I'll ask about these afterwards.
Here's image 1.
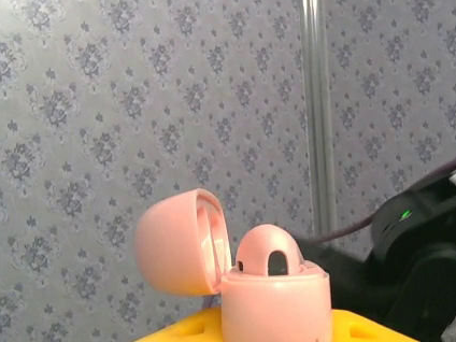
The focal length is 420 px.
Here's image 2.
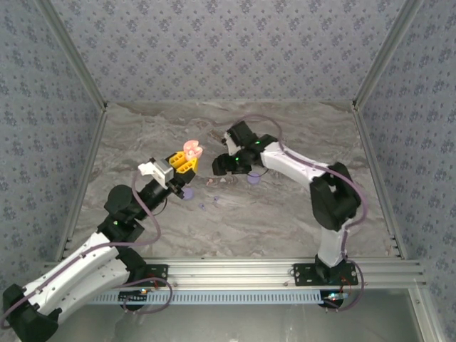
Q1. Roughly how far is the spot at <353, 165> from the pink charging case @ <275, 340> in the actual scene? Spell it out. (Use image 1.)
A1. eighty-nine centimetres

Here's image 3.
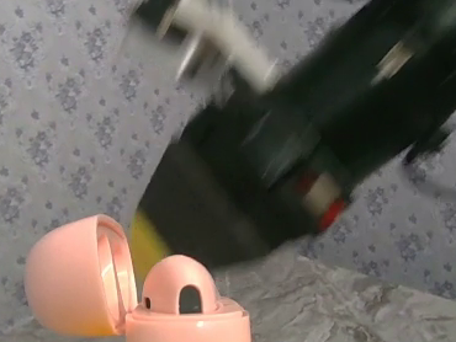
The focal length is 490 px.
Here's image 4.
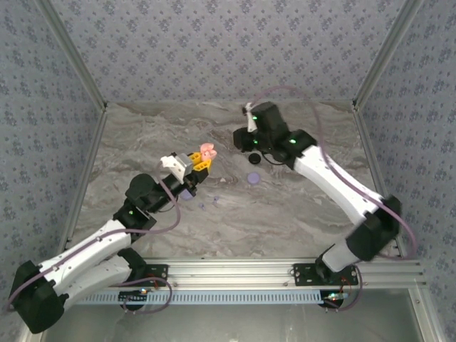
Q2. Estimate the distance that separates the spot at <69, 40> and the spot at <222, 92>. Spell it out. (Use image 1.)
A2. twenty-eight centimetres

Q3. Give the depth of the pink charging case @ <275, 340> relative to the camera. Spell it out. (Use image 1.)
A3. seven centimetres

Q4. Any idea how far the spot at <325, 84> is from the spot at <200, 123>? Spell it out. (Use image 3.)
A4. five centimetres

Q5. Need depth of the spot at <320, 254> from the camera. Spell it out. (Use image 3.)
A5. eighty-eight centimetres

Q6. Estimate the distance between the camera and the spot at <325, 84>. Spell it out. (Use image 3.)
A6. nineteen centimetres

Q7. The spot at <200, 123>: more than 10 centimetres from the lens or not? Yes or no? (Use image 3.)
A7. yes

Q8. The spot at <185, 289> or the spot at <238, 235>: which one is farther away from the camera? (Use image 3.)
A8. the spot at <238, 235>

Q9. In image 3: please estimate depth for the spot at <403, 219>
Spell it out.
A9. seventy-eight centimetres

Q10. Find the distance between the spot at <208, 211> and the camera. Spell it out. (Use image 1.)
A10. nine centimetres

